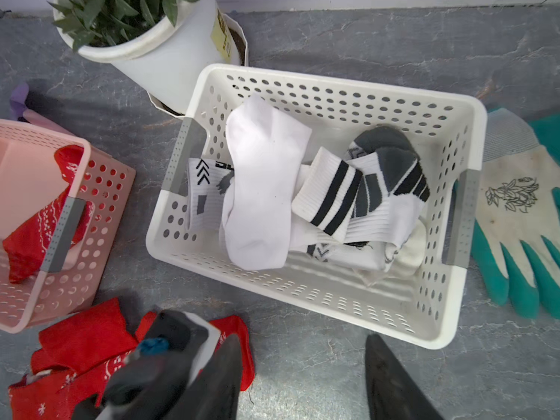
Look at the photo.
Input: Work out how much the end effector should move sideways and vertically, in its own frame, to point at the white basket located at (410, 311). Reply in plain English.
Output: In the gripper's frame, pointing the fingers straight at the white basket located at (410, 311) calls for a shift of 4.6 inches to the right and 4.9 inches down.
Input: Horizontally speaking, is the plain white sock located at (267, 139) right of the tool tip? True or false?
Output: false
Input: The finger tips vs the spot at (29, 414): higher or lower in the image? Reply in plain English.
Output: In the image, the finger tips appear higher than the spot at (29, 414).
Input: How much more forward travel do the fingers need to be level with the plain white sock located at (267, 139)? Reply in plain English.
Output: For the fingertips to be even with the plain white sock located at (267, 139), the arm must advance 8.2 inches.
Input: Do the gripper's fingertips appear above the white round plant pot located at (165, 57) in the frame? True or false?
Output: False.
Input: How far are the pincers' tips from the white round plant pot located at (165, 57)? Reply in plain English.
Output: The white round plant pot lies roughly 11.3 inches from the fingertips.
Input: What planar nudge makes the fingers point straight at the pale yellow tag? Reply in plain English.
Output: In the wrist camera view, aligning the jaws with the pale yellow tag takes a move of 3.9 inches to the left and 5.0 inches up.
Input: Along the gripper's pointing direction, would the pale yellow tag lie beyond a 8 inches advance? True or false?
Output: true
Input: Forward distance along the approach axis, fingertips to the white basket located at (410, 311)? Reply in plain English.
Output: In the pointing direction, the distance still to close between the jaws and the white basket is 5.3 inches.
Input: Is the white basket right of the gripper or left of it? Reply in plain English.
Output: Relative to the end effector, the white basket falls on the right.
